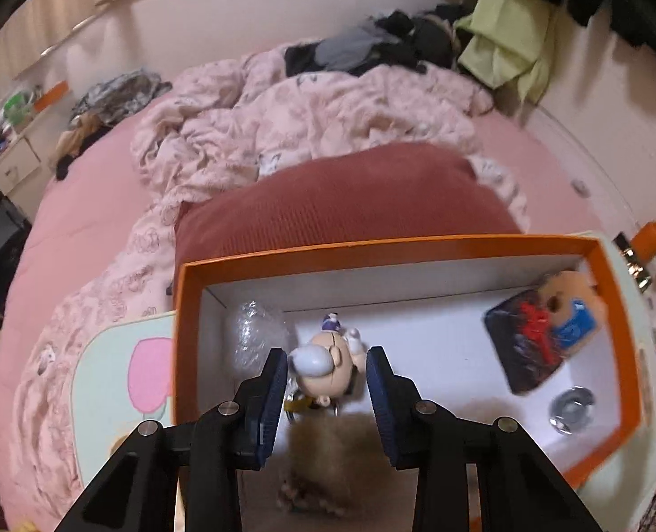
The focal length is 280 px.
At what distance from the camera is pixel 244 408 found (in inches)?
2.88

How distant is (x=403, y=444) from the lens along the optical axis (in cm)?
6.0

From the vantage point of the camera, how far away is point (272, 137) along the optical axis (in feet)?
1.423

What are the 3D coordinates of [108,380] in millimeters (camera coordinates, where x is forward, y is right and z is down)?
(141, -161, 80)

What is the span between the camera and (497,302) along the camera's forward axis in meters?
0.154

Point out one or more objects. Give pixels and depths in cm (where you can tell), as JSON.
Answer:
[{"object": "crumpled clear wrap", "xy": [255, 338]}, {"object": "dark red pillow", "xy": [349, 204], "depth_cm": 20.3}, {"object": "red character", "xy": [535, 322], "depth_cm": 12.6}, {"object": "grey fur pompom", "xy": [327, 446], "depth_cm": 12.1}, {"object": "small cartoon figurine", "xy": [327, 370], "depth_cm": 11.7}]

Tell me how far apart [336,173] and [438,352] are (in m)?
0.160

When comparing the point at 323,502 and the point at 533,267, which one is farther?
the point at 533,267

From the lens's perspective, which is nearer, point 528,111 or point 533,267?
point 533,267

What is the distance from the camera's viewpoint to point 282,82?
45.3cm

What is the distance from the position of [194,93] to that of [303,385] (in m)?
0.706

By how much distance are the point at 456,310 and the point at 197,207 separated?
30.0 centimetres

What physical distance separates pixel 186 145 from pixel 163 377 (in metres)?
0.419

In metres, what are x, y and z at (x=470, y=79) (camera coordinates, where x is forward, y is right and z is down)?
(0.720, 0.503, -0.676)

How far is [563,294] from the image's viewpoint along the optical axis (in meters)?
0.126

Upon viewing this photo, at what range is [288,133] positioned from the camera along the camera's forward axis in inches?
16.89

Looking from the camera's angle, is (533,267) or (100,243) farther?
(100,243)

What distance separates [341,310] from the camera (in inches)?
6.19
